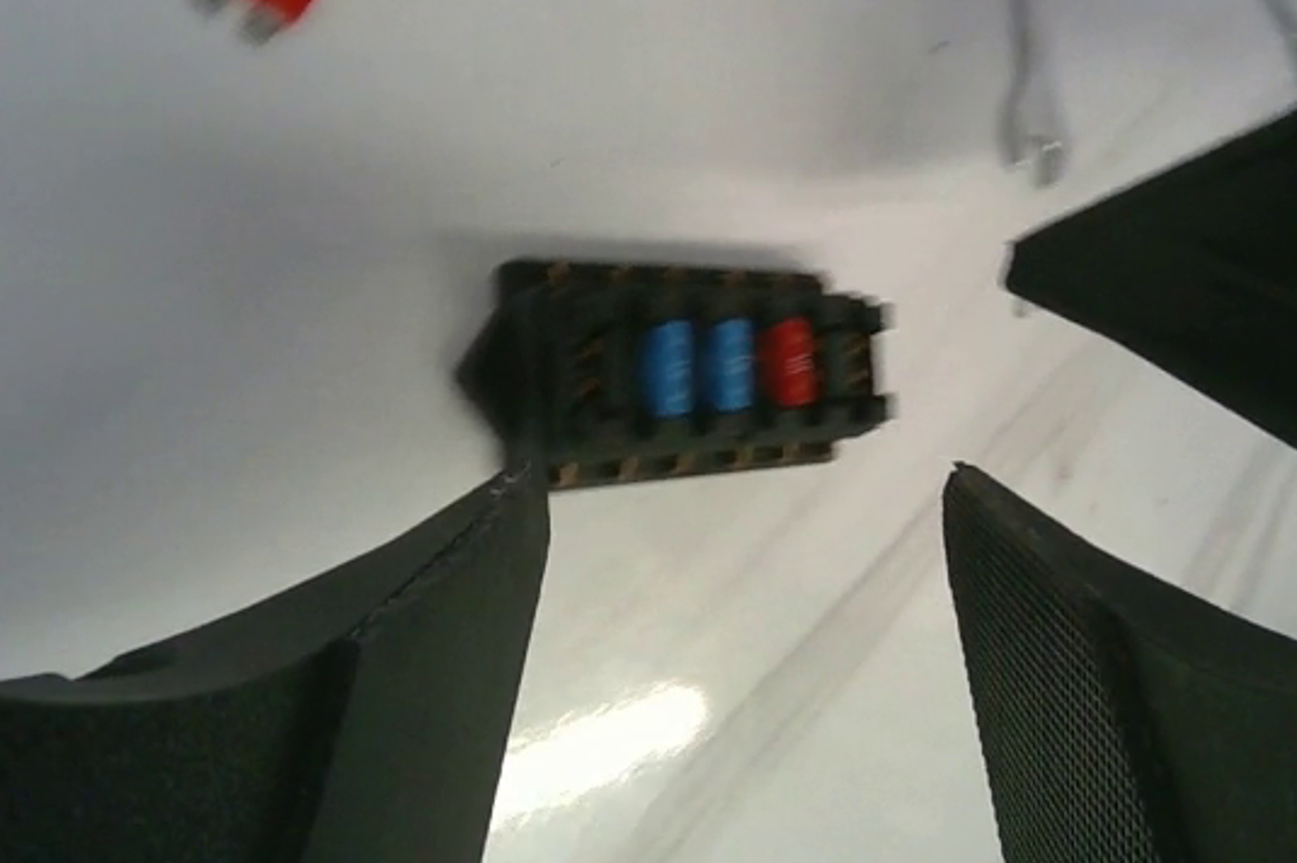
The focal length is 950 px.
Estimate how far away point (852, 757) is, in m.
0.27
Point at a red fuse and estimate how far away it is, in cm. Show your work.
Pixel: (789, 338)
Opposite edges: (785, 321), (792, 406)
Size in the image = sqrt((792 - 785)**2 + (406 - 321)**2) = 85 px
Actual size ~ 1.9 cm
Distance = focal length * actual size / size in the image = 950 * 1.9 / 85 = 21.2 cm
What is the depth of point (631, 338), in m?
0.20
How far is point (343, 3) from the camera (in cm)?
19.4
